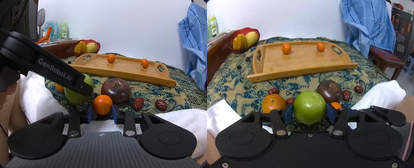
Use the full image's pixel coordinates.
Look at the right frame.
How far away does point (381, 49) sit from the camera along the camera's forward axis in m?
0.71

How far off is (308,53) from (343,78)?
0.627ft

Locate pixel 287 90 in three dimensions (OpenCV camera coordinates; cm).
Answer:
(-5.8, 2.3, 25.1)

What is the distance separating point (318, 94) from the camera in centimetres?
15.2

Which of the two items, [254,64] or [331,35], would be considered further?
[331,35]

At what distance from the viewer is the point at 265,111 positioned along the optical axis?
17.0 centimetres

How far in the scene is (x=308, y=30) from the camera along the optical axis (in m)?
0.73

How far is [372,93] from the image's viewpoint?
0.838 feet

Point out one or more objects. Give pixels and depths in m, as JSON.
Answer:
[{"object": "patterned cloth", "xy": [239, 82], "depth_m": 0.245}]

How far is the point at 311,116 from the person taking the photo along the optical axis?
0.13 m

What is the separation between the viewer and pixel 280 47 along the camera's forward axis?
43.7 cm

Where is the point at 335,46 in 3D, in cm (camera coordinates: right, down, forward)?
(12.6, -17.3, 44.4)

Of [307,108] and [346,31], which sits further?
[346,31]

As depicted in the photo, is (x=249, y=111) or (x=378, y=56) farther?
(x=378, y=56)

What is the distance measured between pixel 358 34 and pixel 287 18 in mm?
639

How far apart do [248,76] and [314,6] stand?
2.382 feet

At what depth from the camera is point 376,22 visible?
2.123 feet

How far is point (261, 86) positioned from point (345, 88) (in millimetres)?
249
